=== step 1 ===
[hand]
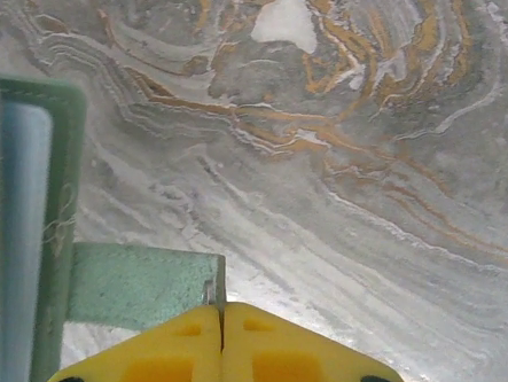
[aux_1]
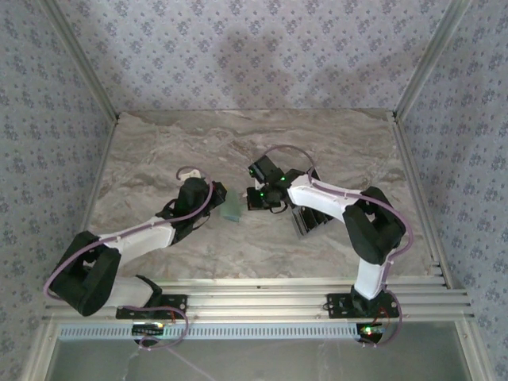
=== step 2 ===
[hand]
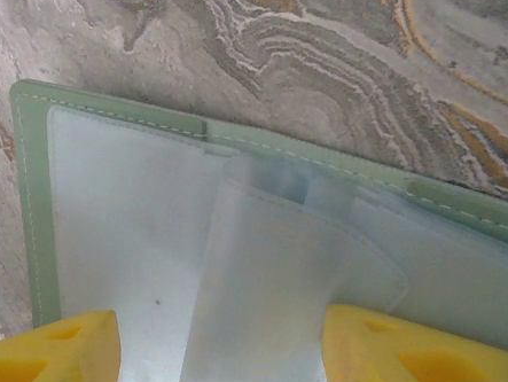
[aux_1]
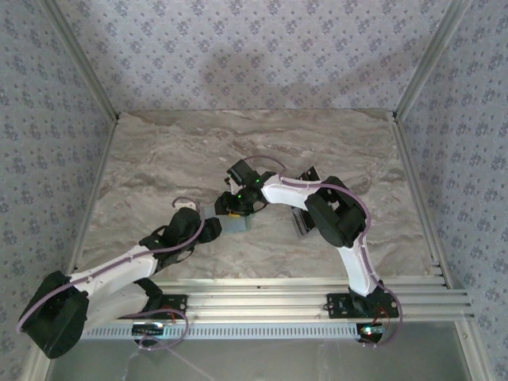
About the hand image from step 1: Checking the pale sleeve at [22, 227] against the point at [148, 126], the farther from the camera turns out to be the point at [148, 126].
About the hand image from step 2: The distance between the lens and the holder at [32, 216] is 12.9 cm.
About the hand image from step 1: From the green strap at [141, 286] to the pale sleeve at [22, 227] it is 3.0 cm.
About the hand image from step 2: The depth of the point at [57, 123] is 11.4 cm.
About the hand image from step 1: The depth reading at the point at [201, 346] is 7.5 cm.
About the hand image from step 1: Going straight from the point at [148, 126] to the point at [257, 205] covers 4.9 cm.
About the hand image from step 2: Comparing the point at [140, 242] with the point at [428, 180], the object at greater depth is the point at [140, 242].
